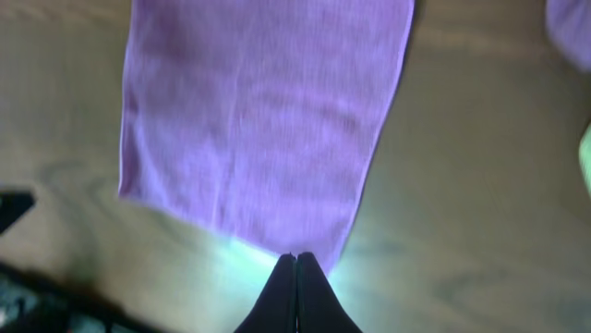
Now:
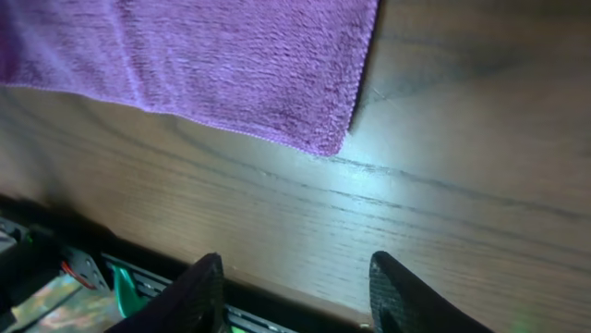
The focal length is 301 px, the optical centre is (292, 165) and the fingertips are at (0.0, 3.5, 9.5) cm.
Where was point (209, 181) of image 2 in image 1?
[238, 282]
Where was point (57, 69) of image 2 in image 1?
[157, 193]
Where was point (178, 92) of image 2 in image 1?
[242, 227]
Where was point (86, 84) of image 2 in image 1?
[175, 207]
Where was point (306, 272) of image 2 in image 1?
out of view
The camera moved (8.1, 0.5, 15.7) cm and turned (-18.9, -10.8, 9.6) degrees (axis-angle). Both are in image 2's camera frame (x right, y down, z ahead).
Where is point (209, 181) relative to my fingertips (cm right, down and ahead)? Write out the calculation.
Match in image 1: (238, 282)
Lens distortion: small
Corrected for the turn = (238, 282) rotated by (18.9, 10.8, -9.6) degrees = (308, 179)
Parallax in x = 308 - 209 = 99 px
Pixels from centre = 308 - 292 = 16 px
Depth = (focal length * move right - pixels from centre * move ahead) / parallax = (301 * 8.1 - 16 * 15.7) / 99 = (2438.1 - 251.2) / 99 = 2186.9 / 99 = 22.1 cm
Right of the camera = (x - centre x) * depth / focal length = (209 - 292) * 22.1 / 301 = -6.1 cm
Down from the camera = (y - centre y) * depth / focal length = (181 - 165) * 22.1 / 301 = 1.2 cm
Offset = (right, down, depth) - fingertips = (-6.1, 1.2, 22.1) - (0.0, 3.5, 9.5) = (-6.1, -2.3, 12.6) cm
Between the fingers? no
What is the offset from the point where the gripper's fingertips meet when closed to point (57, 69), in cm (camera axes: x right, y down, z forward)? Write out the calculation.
Match in image 1: (157, 193)
Lens distortion: small
Corrected for the turn = (157, 193) rotated by (18.9, 10.8, -9.6) degrees = (217, 111)
Parallax in x = 217 - 57 = 160 px
Pixels from centre = 217 - 292 = -75 px
Depth = (focal length * move right - pixels from centre * move ahead) / parallax = (301 * 8.1 - (-75) * 15.7) / 160 = (2438.1 - (-1177.5)) / 160 = 3615.6 / 160 = 22.6 cm
Right of the camera ≈ -17.9 cm
Down from the camera ≈ -7.3 cm
Offset = (right, down, depth) - fingertips = (-17.9, -7.3, 22.6) - (0.0, 3.5, 9.5) = (-17.9, -10.8, 13.1) cm
Between the fingers? no
